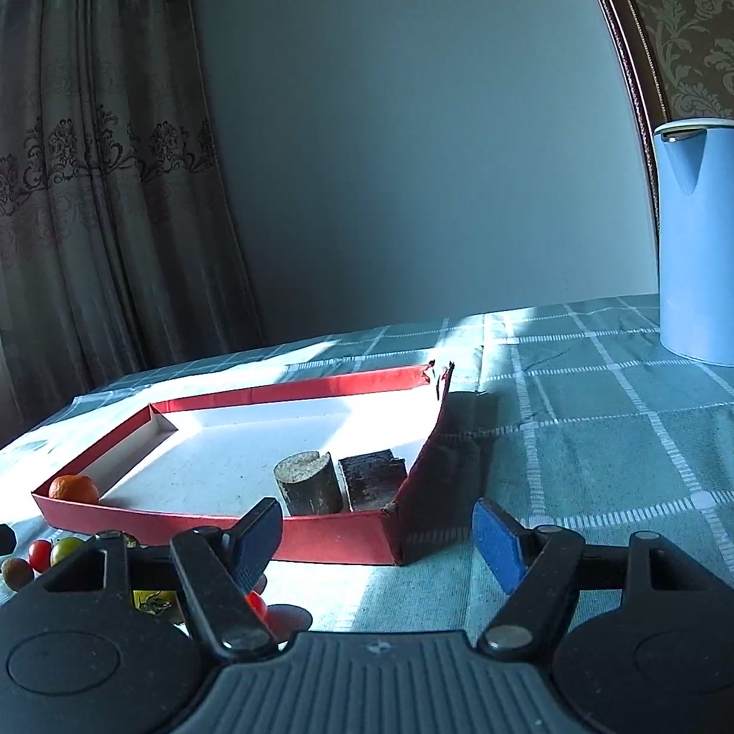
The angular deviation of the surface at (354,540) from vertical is 2 degrees.
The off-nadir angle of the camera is 73 degrees.
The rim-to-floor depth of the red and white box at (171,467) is 3 cm.
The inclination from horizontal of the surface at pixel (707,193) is 88 degrees.
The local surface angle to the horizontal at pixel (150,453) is 2 degrees.
